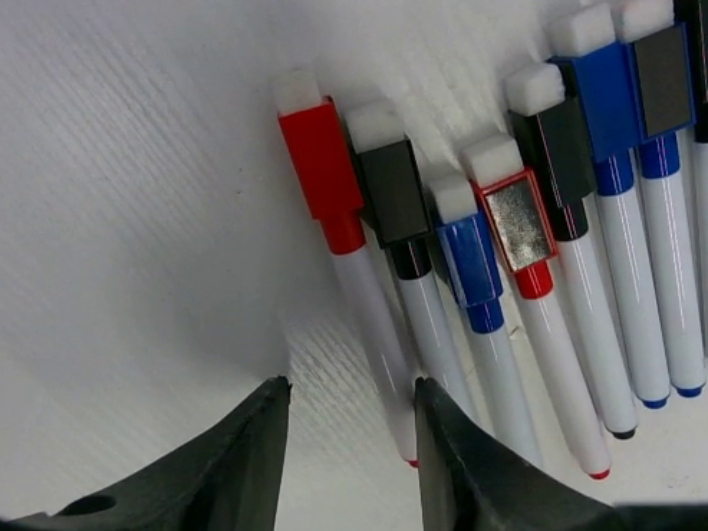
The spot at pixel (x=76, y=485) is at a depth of 162 millimetres.
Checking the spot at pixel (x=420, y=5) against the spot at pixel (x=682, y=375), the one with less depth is the spot at pixel (x=420, y=5).
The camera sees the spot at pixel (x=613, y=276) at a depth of 142 millimetres.
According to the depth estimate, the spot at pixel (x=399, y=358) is 150 millimetres from the camera.
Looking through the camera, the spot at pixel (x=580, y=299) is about 143 millimetres away.
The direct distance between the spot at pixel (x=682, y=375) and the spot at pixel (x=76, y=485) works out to 177 millimetres.
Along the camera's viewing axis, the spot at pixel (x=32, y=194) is 131 millimetres out.
